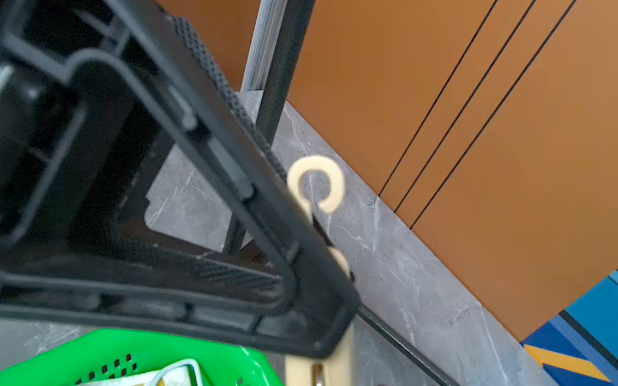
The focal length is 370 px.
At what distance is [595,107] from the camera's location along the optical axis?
384 mm

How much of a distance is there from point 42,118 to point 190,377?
24.5 centimetres

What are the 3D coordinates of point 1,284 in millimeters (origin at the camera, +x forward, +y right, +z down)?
(67, -56, 15)

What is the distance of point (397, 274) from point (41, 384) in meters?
0.399

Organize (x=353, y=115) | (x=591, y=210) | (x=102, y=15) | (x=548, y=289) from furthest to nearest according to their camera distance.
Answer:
(x=353, y=115)
(x=548, y=289)
(x=591, y=210)
(x=102, y=15)

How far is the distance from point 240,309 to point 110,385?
21.6cm

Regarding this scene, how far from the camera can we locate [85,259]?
0.075m

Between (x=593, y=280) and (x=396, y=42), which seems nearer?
(x=593, y=280)

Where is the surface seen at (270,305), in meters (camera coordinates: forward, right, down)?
(0.072, -0.007, 0.020)

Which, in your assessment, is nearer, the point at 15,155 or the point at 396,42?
the point at 15,155

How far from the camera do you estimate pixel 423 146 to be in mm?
535

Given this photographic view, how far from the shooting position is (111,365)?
9.12 inches

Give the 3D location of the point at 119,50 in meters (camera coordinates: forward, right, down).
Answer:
(0.063, -0.032, -0.022)

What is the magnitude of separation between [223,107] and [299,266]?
0.033 metres

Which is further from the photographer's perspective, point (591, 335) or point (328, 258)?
point (591, 335)

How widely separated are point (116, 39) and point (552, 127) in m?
0.471

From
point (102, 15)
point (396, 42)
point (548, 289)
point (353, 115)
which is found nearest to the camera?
point (102, 15)

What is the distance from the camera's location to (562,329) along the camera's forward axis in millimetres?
451

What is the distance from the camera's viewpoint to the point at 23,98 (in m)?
0.063

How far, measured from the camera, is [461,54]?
0.471 m

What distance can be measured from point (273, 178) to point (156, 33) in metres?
0.031

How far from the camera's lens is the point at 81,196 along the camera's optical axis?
0.079m

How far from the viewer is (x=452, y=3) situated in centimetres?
46.6
